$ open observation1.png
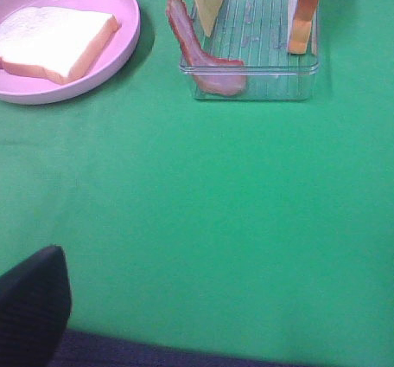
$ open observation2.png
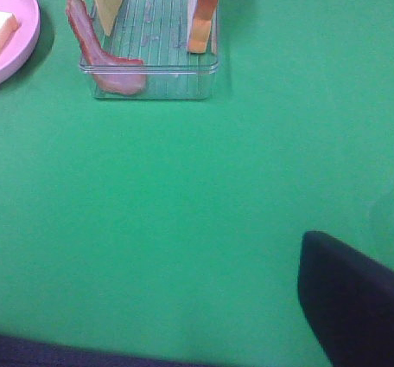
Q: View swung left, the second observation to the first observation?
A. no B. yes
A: B
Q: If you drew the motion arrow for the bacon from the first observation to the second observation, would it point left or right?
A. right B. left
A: B
